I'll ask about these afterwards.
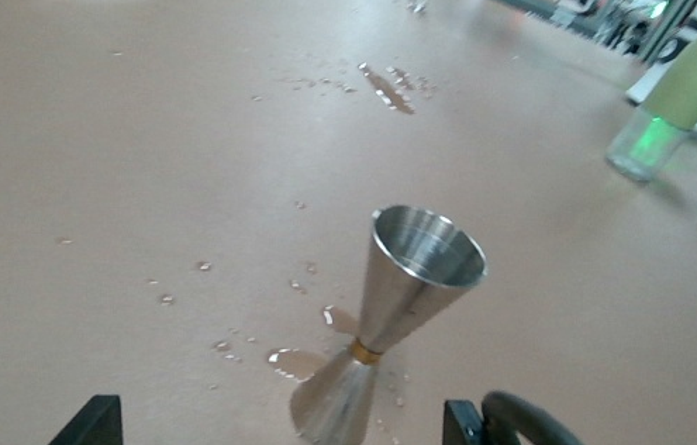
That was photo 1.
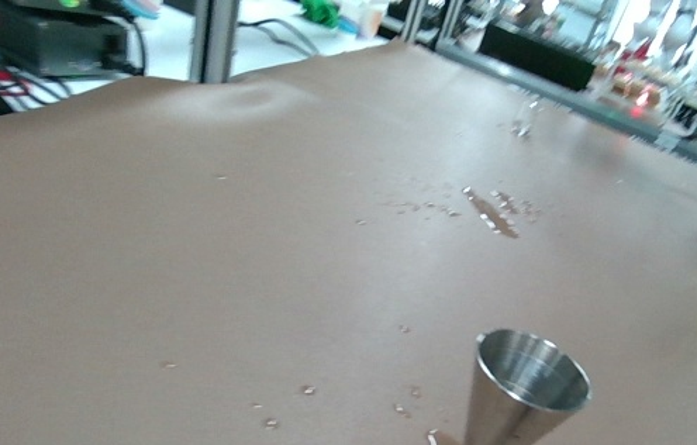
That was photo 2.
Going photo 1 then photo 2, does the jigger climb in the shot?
No
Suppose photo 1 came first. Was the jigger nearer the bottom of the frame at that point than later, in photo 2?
No
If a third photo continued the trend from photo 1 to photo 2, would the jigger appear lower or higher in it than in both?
Lower
